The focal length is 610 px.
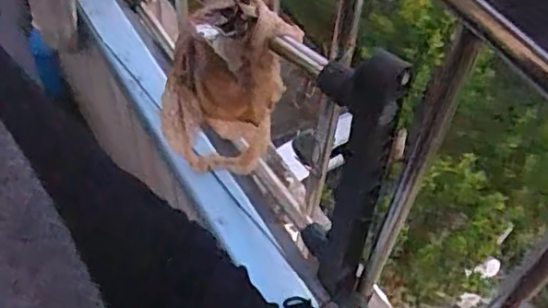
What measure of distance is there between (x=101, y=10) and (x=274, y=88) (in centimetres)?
48.1

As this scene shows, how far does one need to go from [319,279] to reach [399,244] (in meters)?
0.133

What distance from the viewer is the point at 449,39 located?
49.0cm

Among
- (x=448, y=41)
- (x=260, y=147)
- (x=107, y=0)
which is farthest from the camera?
(x=107, y=0)

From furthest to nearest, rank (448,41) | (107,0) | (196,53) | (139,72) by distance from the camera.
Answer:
(107,0)
(139,72)
(196,53)
(448,41)

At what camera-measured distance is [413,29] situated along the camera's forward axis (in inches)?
20.44

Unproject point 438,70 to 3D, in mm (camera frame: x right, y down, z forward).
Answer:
(139, -71, 523)

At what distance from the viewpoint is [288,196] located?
87.7 centimetres

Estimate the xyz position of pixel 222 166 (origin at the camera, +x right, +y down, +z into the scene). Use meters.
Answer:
(-0.072, 0.018, 0.860)

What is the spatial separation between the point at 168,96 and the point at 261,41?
0.441 feet

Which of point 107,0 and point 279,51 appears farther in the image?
point 107,0

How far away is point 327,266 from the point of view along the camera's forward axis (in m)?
0.805

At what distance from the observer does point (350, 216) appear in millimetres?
738

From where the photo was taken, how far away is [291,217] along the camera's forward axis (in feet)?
2.888

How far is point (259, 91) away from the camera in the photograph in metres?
0.695

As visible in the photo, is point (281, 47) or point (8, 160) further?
point (281, 47)

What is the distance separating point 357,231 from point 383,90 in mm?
230

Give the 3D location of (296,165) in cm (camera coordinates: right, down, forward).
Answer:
(3.1, 1.6, 83.8)

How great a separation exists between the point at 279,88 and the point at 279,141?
13.0 centimetres

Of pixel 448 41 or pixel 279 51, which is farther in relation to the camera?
pixel 279 51

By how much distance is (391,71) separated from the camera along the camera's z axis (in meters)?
0.559

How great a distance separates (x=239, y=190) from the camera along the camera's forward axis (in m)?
0.837
